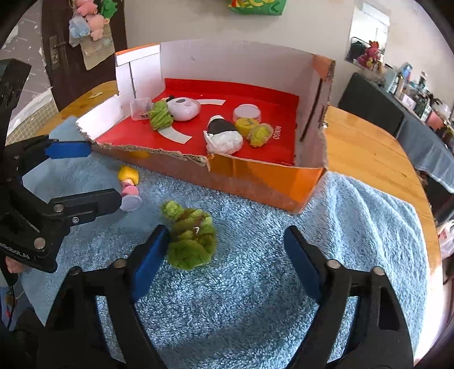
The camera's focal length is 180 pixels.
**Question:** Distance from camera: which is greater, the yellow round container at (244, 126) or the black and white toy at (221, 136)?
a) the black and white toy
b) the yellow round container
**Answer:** b)

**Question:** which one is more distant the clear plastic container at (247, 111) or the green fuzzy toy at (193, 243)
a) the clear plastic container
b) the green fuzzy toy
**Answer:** a)

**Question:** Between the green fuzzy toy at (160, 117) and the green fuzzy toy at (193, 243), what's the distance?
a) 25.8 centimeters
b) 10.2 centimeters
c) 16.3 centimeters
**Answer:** c)

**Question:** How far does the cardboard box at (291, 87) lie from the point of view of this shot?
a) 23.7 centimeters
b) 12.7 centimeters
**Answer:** a)

